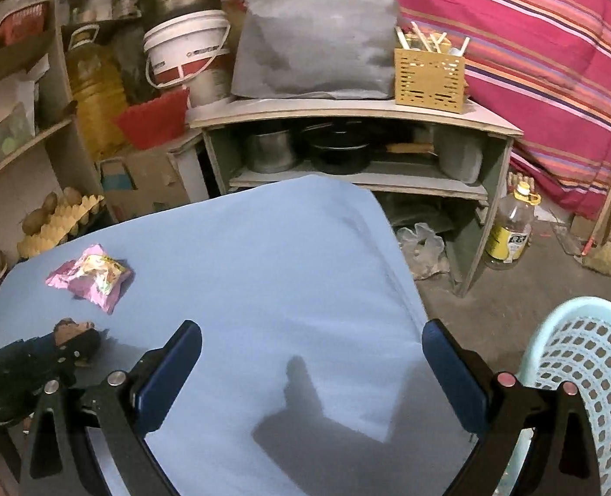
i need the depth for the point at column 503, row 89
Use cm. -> 60.9cm
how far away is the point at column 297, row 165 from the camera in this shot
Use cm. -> 75.9cm
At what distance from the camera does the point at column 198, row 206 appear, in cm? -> 36.0cm
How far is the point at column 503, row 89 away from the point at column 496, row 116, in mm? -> 313mm
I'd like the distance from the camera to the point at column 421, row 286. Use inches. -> 33.3in
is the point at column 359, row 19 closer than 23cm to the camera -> No
